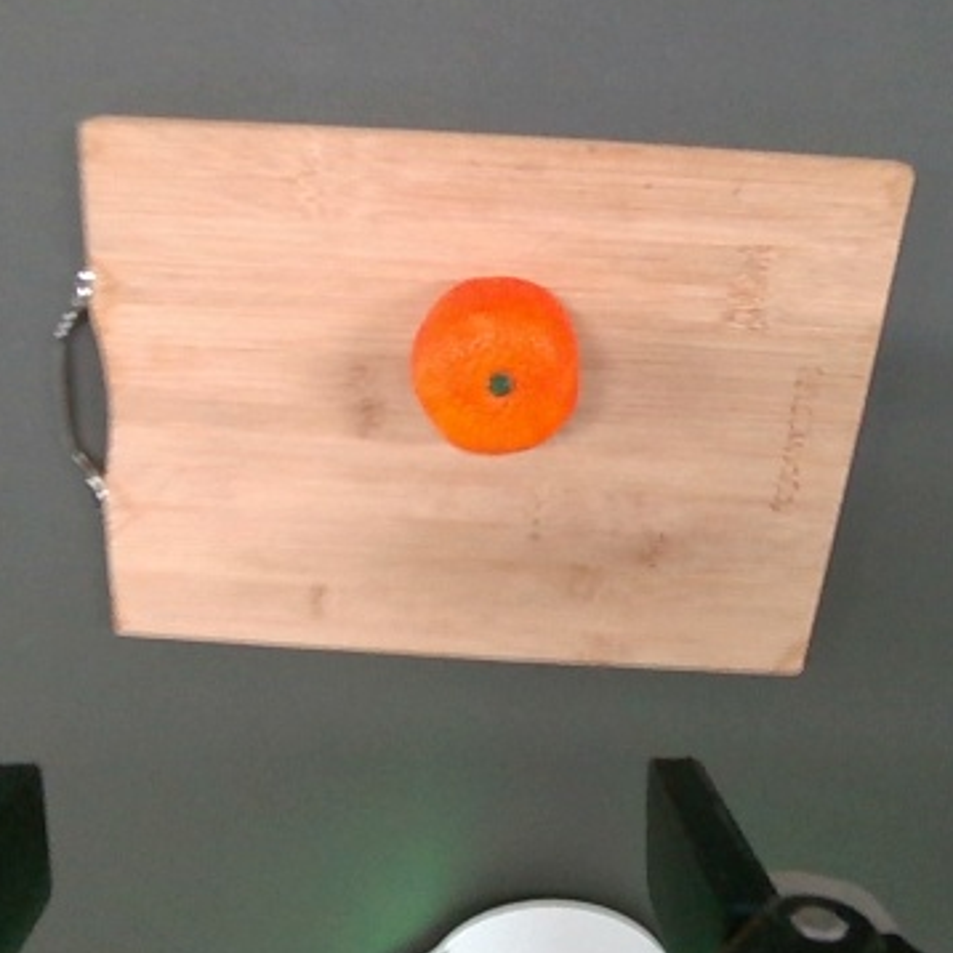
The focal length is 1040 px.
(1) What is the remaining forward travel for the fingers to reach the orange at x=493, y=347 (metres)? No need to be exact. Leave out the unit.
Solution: 0.22
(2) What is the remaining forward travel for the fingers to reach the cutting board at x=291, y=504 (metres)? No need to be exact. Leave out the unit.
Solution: 0.31
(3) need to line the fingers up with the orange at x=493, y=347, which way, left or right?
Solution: right
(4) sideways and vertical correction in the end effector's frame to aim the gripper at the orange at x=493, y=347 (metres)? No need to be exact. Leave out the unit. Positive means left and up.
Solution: [-0.04, 0.08]
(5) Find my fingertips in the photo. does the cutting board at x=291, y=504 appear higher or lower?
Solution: higher
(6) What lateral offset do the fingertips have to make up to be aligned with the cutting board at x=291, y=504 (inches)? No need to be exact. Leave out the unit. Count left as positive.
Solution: 2
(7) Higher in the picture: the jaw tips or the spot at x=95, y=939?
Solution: the jaw tips
